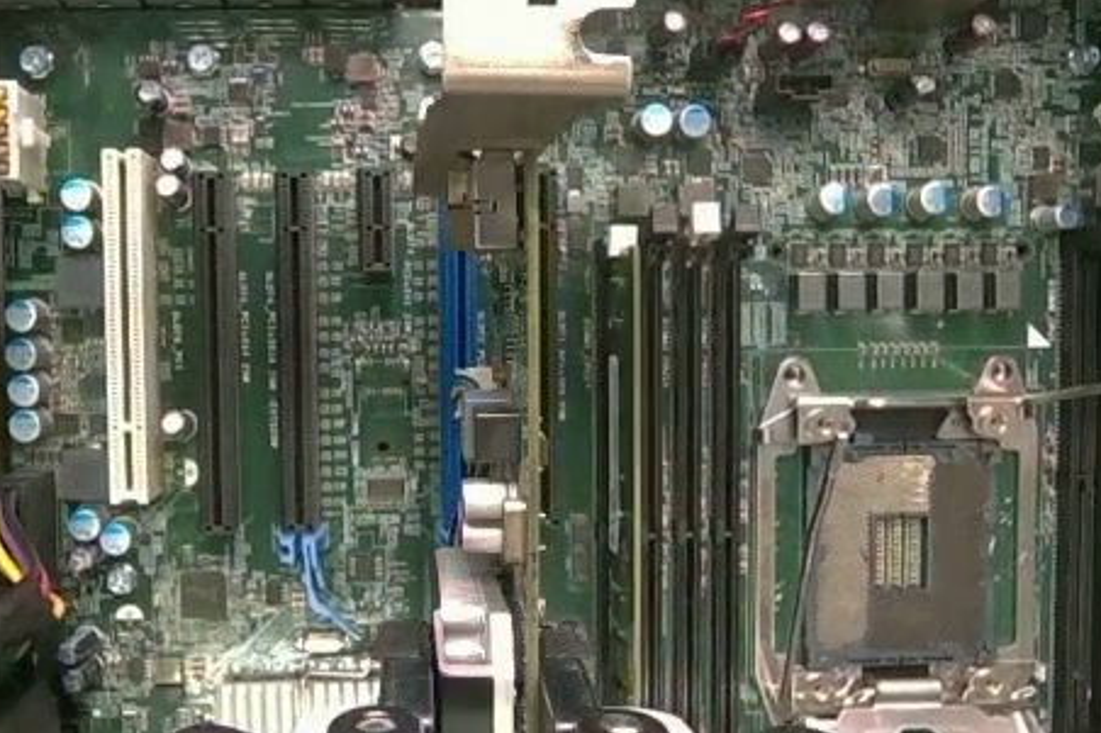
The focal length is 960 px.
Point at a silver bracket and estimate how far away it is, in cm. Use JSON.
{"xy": [522, 47], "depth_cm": 11.6}
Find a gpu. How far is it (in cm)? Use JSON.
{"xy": [481, 619], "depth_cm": 14.2}
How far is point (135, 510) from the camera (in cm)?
24.5
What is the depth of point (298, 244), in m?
0.240
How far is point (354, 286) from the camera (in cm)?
24.5
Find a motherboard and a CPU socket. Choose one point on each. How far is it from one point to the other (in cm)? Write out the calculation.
Motherboard: at (283, 568), depth ≈ 24.7 cm
CPU socket: at (897, 558), depth ≈ 25.2 cm
Offset in the image plane ≈ 16.1 cm
Depth offset = 25.2 - 24.7 = 0.5 cm
Total distance = √(offset in the image plane² + depth offset²) = √(16.1² + 0.5²) = 16.1 cm
